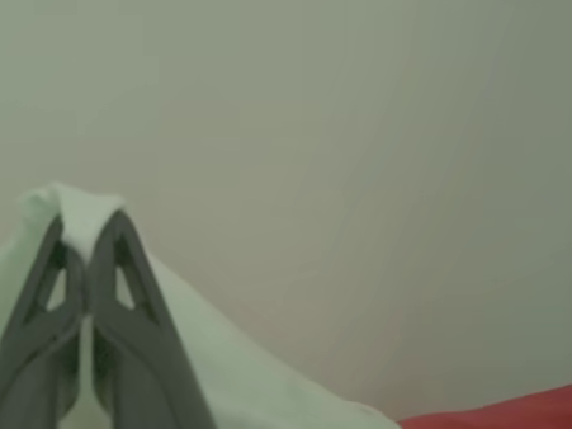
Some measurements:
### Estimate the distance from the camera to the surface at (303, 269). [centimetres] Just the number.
34.4

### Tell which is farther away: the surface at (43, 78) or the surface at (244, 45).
surface at (244, 45)

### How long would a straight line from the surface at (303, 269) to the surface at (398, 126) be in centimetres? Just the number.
10.2

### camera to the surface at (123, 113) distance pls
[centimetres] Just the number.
25.2

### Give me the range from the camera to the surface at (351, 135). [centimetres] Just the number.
34.7

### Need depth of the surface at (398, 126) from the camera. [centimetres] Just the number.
38.3

